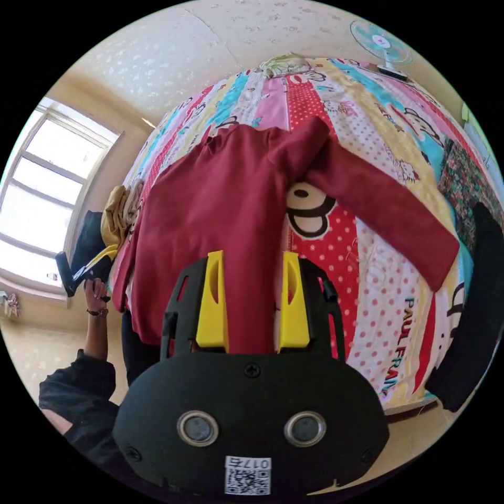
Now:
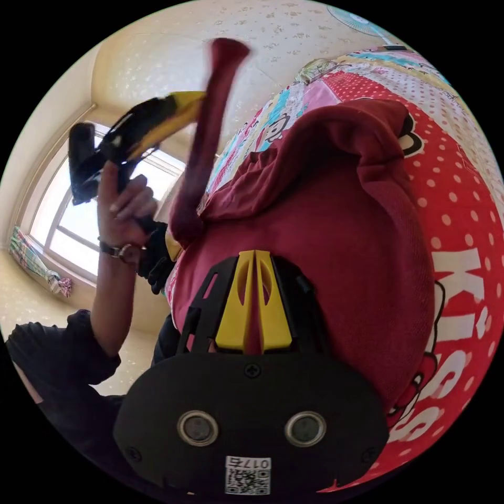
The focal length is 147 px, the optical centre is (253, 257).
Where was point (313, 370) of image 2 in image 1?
on the gripper
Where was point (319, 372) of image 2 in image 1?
on the gripper
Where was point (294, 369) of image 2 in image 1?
on the gripper
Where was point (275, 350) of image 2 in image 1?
on the gripper
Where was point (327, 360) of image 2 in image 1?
on the gripper
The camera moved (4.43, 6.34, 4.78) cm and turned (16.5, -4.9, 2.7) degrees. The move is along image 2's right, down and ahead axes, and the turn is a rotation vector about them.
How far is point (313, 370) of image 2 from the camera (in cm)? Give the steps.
In image 1: it moves with the camera, so can't triangulate
Depth by eye ≈ 4.3 cm
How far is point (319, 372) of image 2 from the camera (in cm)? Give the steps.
In image 1: it moves with the camera, so can't triangulate
Depth by eye ≈ 4.2 cm
